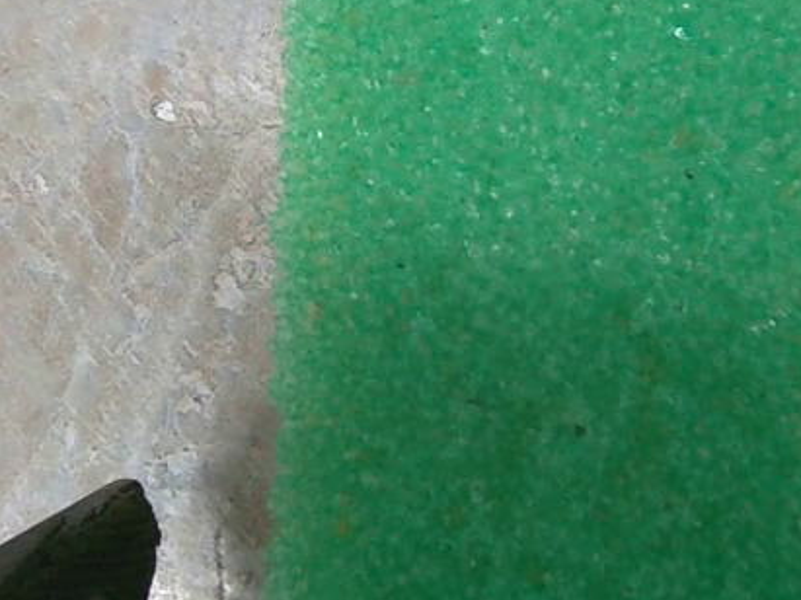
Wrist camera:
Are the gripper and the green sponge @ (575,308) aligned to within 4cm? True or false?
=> true
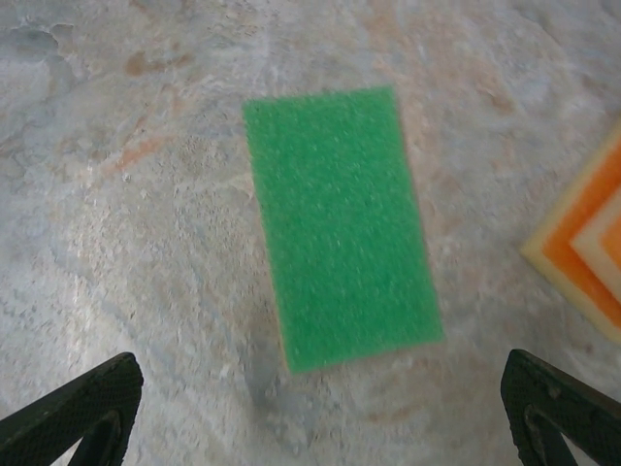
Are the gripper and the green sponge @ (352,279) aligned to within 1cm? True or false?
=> false
